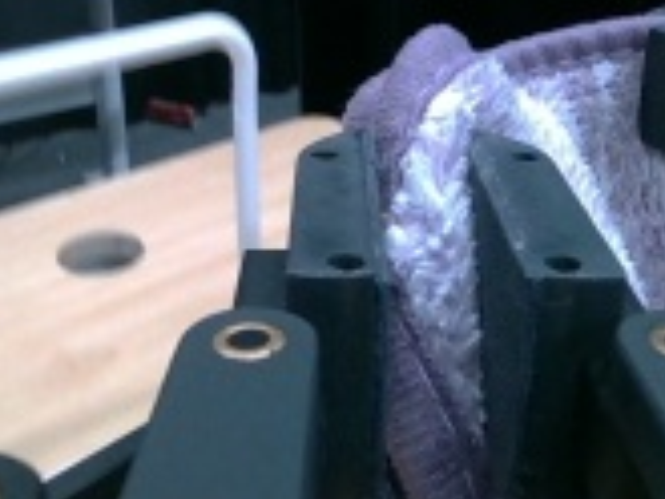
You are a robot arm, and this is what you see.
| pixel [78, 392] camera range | 15.9 inches. |
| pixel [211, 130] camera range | 96.2 inches. |
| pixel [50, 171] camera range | 84.2 inches. |
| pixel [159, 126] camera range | 97.1 inches. |
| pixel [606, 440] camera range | 2.7 inches. |
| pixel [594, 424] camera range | 2.7 inches. |
